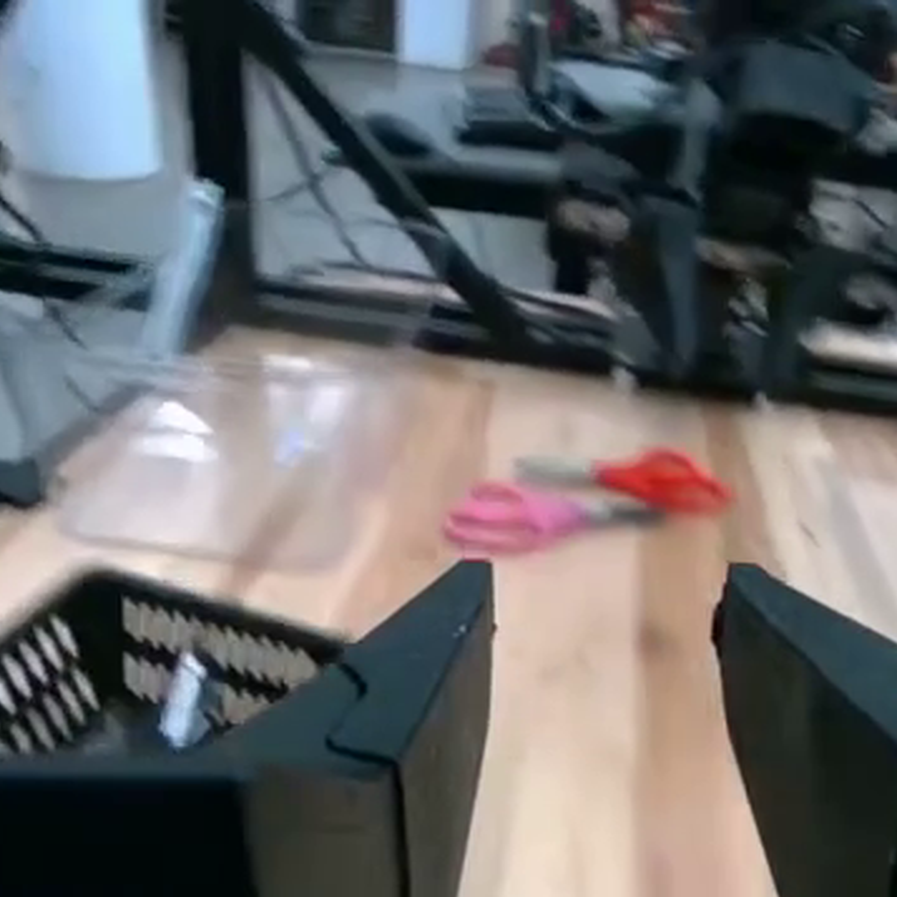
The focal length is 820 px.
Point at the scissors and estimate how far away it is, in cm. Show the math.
Position in the image: (511, 518)
Edges: (448, 517), (659, 517)
Size in pixels = 659 - 448 = 211 px
Physical size ≈ 11.9 cm
Depth = focal length · physical size / size in pixels = 820 · 11.9 / 211 = 46.2 cm
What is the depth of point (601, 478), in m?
0.483
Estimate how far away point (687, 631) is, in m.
0.378
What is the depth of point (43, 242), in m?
0.671
